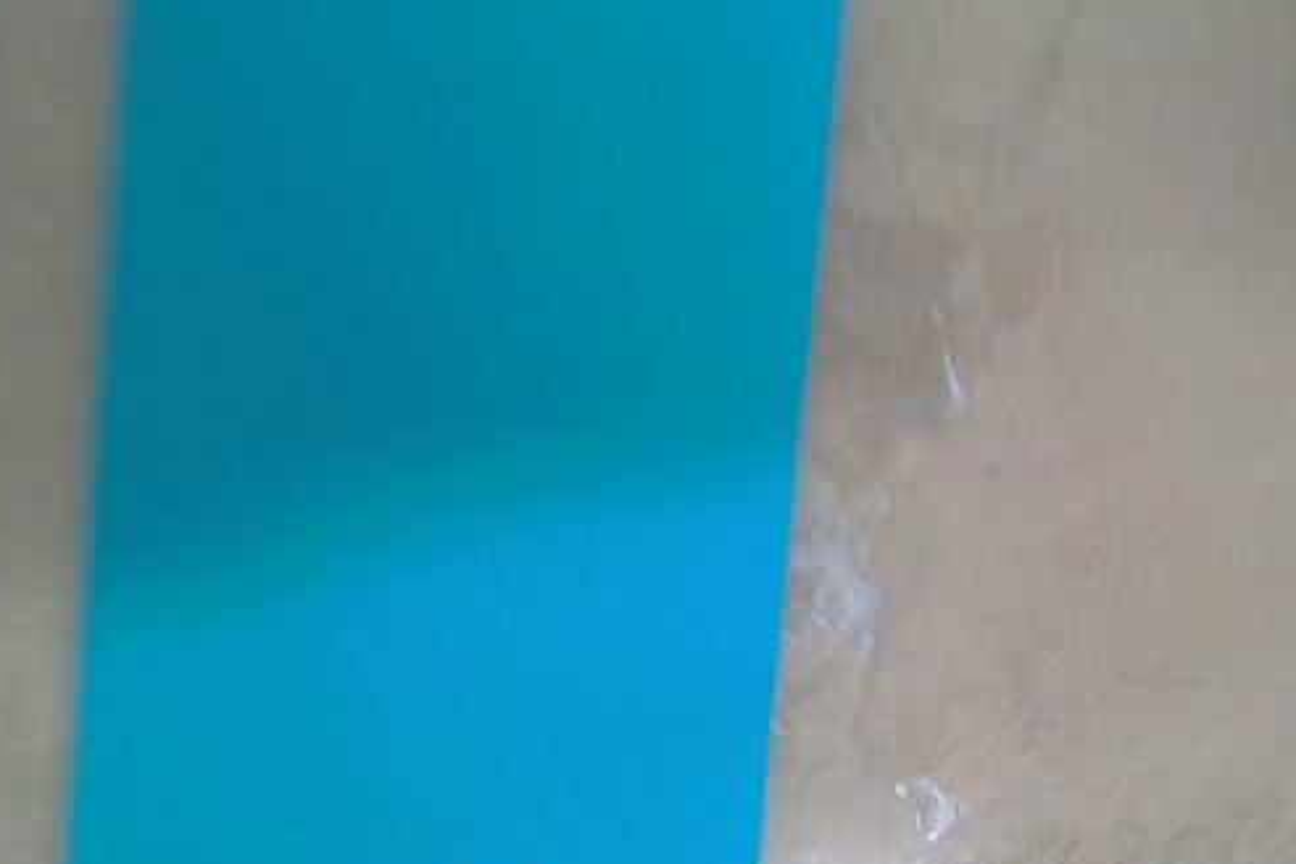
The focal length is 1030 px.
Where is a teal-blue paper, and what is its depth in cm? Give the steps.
Pixel: (470, 212)
Edge pixels: (99, 466), (789, 519)
Size in pixels = sqrt((789 - 99)**2 + (519 - 466)**2) = 692 px
Real size ~ 10.0 cm
Distance = focal length * real size / size in pixels = 1030 * 10.0 / 692 = 14.9 cm
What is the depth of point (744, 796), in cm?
17.7
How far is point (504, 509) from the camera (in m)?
0.157
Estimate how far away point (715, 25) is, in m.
0.162
